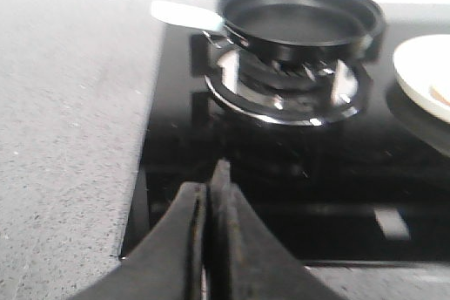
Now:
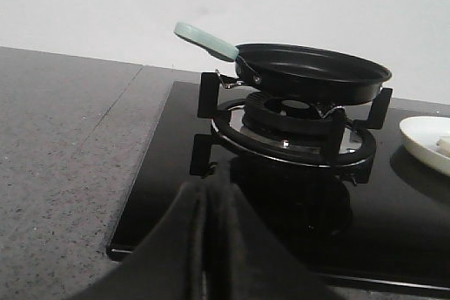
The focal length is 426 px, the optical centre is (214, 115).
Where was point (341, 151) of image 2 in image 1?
[334, 101]
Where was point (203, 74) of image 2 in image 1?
[191, 38]
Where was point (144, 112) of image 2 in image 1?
[140, 69]
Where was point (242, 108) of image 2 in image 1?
[235, 53]
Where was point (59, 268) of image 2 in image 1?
[80, 278]
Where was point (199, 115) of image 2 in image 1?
[193, 75]
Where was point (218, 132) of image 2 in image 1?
[213, 90]
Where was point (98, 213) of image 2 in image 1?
[107, 210]
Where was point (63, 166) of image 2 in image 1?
[70, 156]
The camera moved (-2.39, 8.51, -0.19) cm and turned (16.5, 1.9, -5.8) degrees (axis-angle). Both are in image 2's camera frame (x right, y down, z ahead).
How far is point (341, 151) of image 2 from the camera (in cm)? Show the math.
In image 1: (334, 101)
Lens distortion: small
Without the rotation = (334, 101) rotated by (-16.5, -1.9, 5.8) degrees = (317, 238)
Disparity in y = 238 − 151 = 87 px
Pixels from centre = 238 − 115 = 123 px
Depth = (focal length × move down − pixels from centre × move ahead) ÷ disparity = (426 × 8.51 − 123 × (-0.19)) ÷ 87 = (3625.26 − (-23.37)) ÷ 87 = 3648.63 ÷ 87 = 41.9 cm
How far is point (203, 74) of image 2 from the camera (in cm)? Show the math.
In image 1: (191, 38)
Lens distortion: small
Without the rotation = (191, 38) rotated by (-16.5, -1.9, 5.8) degrees = (179, 159)
Disparity in y = 159 − 74 = 85 px
Pixels from centre = 159 − 115 = 44 px
Depth = (focal length × move down − pixels from centre × move ahead) ÷ disparity = (426 × 8.51 − 44 × (-0.19)) ÷ 85 = (3625.26 − (-8.36)) ÷ 85 = 3633.62 ÷ 85 = 42.7 cm
